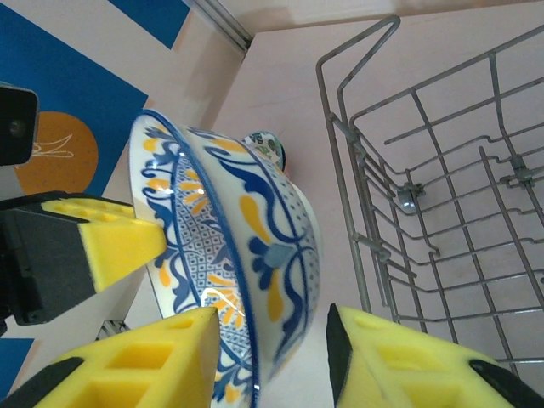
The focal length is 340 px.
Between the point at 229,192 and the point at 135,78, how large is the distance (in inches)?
26.13

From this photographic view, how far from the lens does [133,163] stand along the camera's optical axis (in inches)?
6.16

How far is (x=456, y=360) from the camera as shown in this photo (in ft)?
0.208

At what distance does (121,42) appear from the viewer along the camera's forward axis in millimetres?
622

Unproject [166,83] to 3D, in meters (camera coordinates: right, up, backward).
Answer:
(-0.220, 0.254, -0.703)

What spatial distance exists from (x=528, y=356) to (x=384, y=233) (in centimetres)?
18.5

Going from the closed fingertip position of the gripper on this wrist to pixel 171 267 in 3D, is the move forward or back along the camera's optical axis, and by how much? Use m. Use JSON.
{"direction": "forward", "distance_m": 0.084}

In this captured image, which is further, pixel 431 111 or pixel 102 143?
pixel 102 143

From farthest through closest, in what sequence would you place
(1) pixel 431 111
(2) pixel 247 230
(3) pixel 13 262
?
(1) pixel 431 111
(3) pixel 13 262
(2) pixel 247 230

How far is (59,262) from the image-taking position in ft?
0.527

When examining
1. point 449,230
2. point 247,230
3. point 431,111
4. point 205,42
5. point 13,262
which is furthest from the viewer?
point 205,42

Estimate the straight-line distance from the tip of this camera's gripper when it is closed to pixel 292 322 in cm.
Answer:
1.3

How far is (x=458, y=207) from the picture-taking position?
1.227 feet

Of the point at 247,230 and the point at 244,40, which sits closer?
the point at 247,230

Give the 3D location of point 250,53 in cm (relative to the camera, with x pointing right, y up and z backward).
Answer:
(-4.4, 33.3, -73.9)

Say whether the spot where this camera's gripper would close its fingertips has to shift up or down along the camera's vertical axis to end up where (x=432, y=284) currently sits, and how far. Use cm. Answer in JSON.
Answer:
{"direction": "down", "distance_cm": 5.8}

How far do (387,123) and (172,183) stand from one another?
0.394 meters

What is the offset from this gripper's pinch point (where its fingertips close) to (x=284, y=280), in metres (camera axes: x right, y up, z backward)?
(0.003, 0.010, -0.007)

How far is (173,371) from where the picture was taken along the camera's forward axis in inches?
2.37

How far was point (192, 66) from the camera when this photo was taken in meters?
0.735

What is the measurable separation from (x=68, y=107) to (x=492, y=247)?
674mm

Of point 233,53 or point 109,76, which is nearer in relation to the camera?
point 109,76

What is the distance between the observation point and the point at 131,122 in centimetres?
67.4

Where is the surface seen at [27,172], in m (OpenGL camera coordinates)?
(-0.418, 0.055, -0.570)

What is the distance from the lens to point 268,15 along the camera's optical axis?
2.240 ft

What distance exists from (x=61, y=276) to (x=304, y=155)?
437mm

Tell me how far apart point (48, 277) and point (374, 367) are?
0.165m
